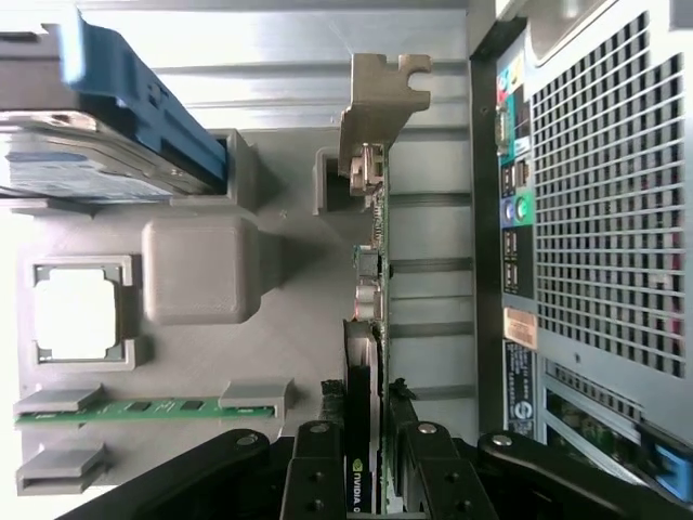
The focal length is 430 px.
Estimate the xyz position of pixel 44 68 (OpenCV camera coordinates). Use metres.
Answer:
(-0.071, -0.046, 0.100)

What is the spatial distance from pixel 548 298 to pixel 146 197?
20.6 cm

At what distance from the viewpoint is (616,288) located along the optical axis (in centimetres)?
14.9

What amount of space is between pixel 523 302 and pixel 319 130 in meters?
0.151

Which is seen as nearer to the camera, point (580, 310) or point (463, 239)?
point (580, 310)

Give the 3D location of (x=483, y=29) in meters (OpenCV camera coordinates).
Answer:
(0.073, -0.125, 0.224)

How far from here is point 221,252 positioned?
4.44 inches

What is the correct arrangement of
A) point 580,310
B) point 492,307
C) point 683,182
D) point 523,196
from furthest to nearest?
point 492,307, point 523,196, point 580,310, point 683,182

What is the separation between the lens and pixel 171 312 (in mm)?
113

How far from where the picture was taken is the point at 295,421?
25.7cm

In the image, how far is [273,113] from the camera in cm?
25.6

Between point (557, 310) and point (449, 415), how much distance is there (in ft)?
0.354

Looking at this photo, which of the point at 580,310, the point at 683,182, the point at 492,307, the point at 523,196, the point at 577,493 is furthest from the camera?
the point at 492,307

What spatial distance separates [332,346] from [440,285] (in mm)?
75

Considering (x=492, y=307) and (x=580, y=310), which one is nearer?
(x=580, y=310)

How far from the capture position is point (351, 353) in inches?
5.78

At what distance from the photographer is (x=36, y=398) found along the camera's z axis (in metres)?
0.232

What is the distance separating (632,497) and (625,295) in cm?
8.5

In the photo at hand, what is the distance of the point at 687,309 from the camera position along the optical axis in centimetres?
11.9

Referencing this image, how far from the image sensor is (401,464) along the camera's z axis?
0.356 feet

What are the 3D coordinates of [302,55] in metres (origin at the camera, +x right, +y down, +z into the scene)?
(-0.026, -0.126, 0.256)

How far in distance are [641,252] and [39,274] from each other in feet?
0.933

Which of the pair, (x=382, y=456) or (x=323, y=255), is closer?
(x=382, y=456)
